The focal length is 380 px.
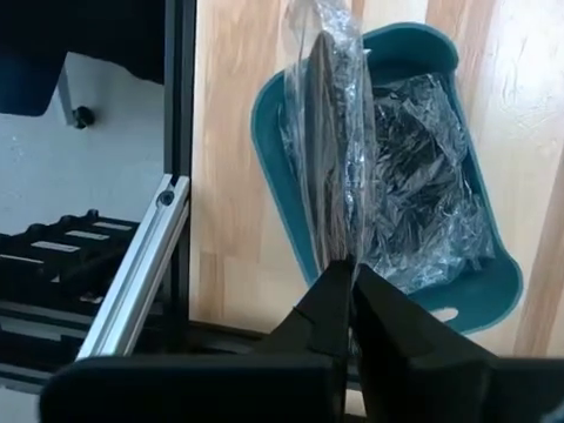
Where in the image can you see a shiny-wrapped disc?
(330, 129)

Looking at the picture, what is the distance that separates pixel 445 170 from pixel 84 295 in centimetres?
29.3

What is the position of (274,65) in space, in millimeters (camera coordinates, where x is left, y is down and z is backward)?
(4, -92, -242)

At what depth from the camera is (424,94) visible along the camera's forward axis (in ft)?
0.621

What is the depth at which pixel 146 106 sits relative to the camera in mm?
1116

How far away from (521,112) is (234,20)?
0.182m

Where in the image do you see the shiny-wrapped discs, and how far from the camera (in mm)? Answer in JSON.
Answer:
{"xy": [408, 193], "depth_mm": 200}

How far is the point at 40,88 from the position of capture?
2.285 ft

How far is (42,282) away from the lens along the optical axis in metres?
0.326

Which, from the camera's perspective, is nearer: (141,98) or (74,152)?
(141,98)

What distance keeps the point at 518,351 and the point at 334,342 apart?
0.246 metres

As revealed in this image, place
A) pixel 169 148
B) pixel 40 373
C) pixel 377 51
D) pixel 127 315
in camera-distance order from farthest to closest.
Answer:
pixel 40 373 > pixel 169 148 > pixel 127 315 > pixel 377 51

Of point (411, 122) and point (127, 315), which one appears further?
point (127, 315)

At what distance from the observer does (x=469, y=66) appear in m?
0.215

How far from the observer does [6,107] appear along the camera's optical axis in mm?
679

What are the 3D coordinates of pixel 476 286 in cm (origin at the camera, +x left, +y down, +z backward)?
(-10.5, 4.0, -19.8)

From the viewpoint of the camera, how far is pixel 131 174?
1178 mm

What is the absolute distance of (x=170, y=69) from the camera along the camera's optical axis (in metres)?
0.257

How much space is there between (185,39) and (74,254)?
235 millimetres
